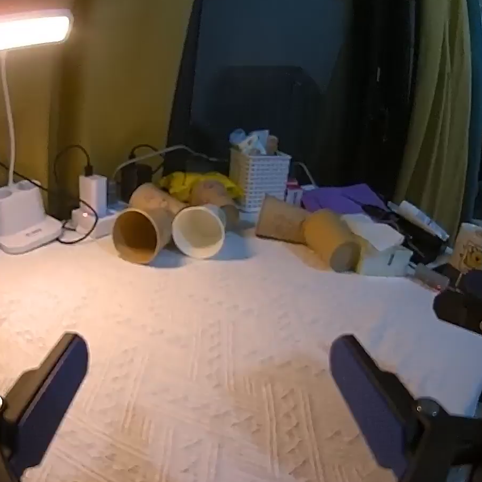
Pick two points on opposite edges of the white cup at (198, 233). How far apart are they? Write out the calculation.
Actual size ≈ 7.2 cm
Endpoints: (198, 205), (198, 259)
Size in the image = 259 − 205 = 54 px
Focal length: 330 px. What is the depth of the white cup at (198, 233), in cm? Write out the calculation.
Depth = focal length × actual size / size in the image = 330 × 7.2 / 54 = 44.0 cm
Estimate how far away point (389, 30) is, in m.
0.838
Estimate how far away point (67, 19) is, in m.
0.268
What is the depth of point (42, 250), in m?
0.418
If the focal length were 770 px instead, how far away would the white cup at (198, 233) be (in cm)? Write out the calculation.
Depth = focal length × actual size / size in the image = 770 × 7.2 / 54 = 102.7 cm
